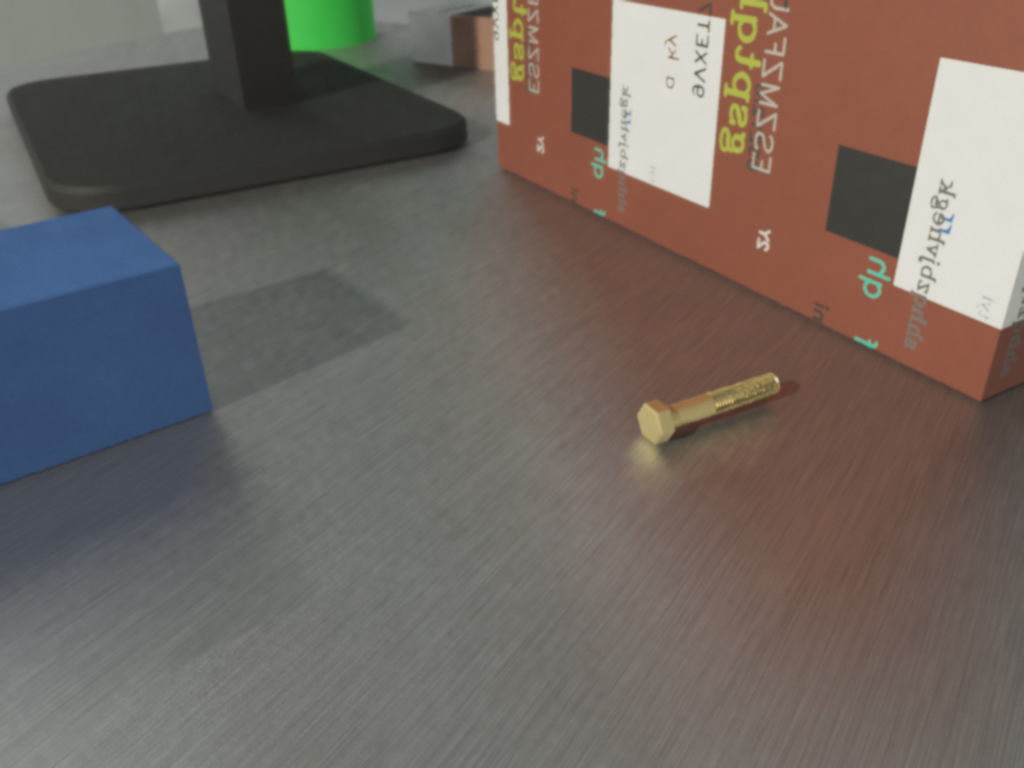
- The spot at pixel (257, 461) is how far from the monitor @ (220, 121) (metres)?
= 0.253
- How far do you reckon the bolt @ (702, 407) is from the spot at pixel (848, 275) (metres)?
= 0.060
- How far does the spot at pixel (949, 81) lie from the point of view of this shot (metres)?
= 0.182
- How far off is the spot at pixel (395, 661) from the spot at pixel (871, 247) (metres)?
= 0.145
